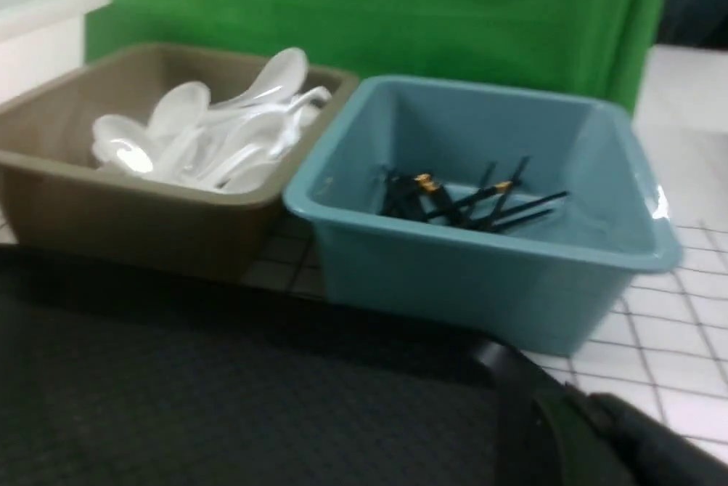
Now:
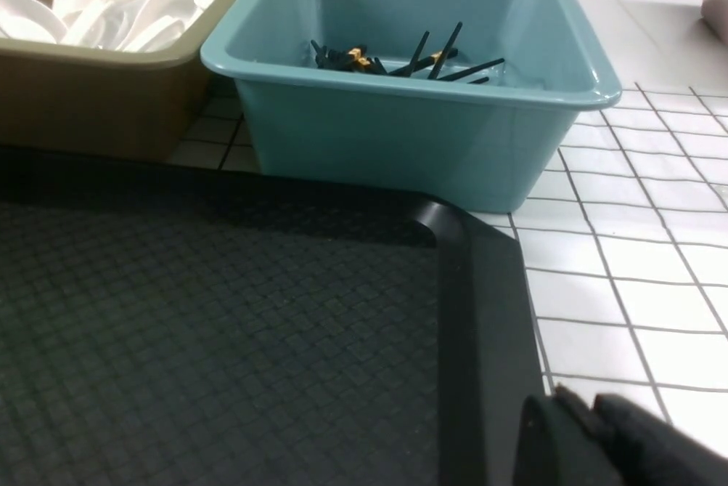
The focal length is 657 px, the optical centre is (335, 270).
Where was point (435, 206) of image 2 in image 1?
[495, 347]
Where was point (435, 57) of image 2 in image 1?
[501, 186]
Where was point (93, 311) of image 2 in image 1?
[163, 434]
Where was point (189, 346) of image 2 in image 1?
[250, 479]
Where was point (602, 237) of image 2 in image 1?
[662, 388]
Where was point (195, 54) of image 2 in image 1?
[279, 195]
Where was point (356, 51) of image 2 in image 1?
[424, 176]
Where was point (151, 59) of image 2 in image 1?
[241, 200]
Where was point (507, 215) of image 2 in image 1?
[566, 358]
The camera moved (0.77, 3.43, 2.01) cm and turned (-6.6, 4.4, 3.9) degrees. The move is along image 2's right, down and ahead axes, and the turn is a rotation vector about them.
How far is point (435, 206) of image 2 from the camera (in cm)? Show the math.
Same point in image 1: (495, 347)
Lens distortion: small
Without the rotation = (495, 347) rotated by (6.6, -4.4, -3.9) degrees = (444, 261)
Shift in y = 261 - 206 = 55 px
Pixels from centre = 261 - 270 = -9 px
Depth = (focal length * move down - pixels from centre * move ahead) / shift = (657 * 3.43 - (-9) * 2.01) / 55 = (2253.51 - (-18.09)) / 55 = 2271.6 / 55 = 41.3 cm
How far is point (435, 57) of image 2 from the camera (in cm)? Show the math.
Same point in image 1: (501, 186)
Lens distortion: small
Without the rotation = (501, 186) rotated by (6.6, -4.4, -3.9) degrees = (443, 100)
Shift in y = 100 - 57 = 43 px
Pixels from centre = 100 - 270 = -170 px
Depth = (focal length * move down - pixels from centre * move ahead) / shift = (657 * 3.43 - (-170) * 2.01) / 43 = (2253.51 - (-341.7)) / 43 = 2595.21 / 43 = 60.4 cm
